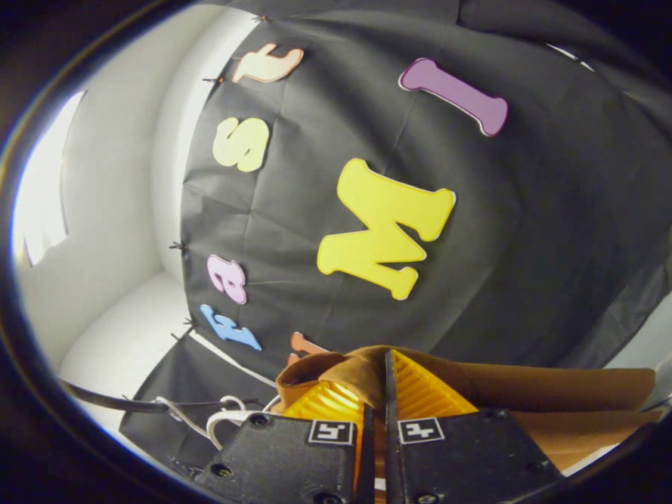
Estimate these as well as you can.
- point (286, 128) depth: 0.645 m
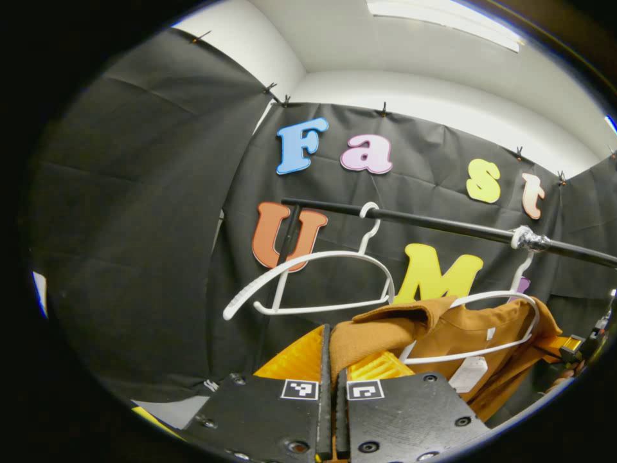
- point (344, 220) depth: 0.757 m
